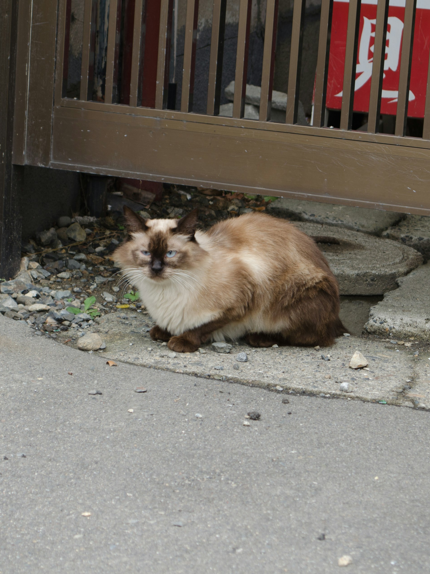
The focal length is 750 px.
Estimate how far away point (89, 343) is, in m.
3.373
